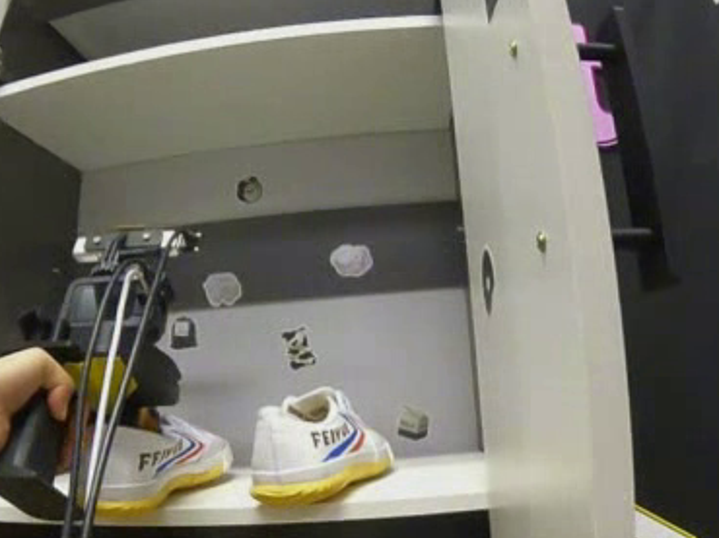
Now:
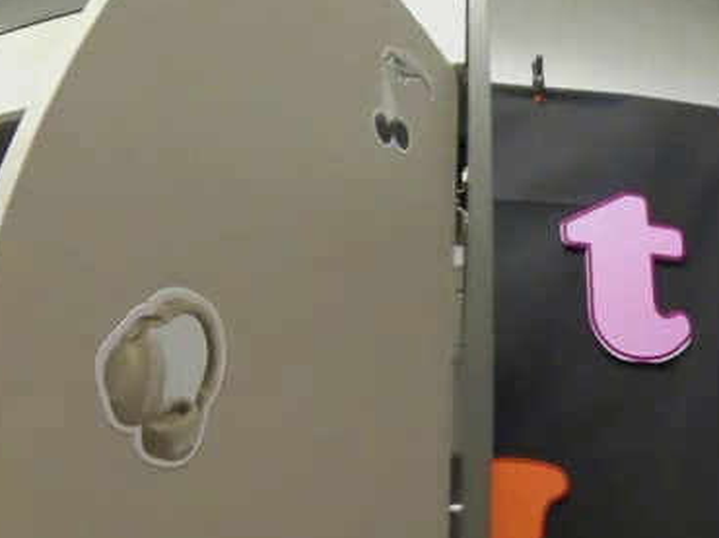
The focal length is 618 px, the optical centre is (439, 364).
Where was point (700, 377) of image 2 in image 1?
[644, 170]
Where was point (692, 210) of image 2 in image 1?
[626, 40]
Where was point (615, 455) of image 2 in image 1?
hidden
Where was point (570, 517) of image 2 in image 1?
hidden
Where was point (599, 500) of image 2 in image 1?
hidden
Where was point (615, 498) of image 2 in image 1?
hidden
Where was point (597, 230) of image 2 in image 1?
hidden
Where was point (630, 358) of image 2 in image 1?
hidden
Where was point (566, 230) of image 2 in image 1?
hidden
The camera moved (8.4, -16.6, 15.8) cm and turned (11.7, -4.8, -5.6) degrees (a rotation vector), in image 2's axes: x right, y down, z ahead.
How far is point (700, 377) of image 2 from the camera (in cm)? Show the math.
In image 1: (644, 170)
Lens distortion: too large to triangulate
Depth ≈ 81.0 cm
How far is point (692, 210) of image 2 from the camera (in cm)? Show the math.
In image 1: (626, 40)
Lens distortion: too large to triangulate
Depth ≈ 89.7 cm
